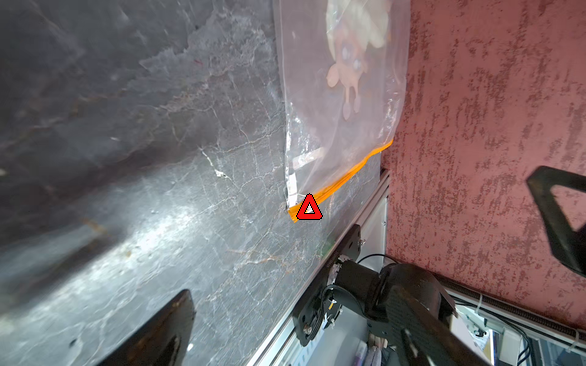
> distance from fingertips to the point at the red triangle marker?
around 140 millimetres
